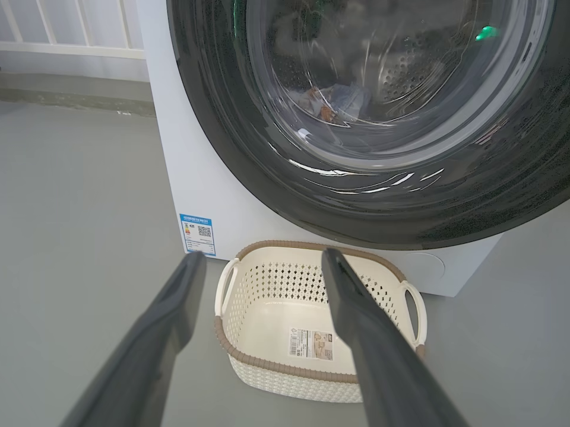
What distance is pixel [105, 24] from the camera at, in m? 1.036m
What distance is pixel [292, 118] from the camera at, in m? 0.417m
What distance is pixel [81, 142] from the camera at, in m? 1.015m
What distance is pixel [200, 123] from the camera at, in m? 0.399m
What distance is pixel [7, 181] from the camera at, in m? 0.813m
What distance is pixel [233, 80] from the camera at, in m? 0.379m
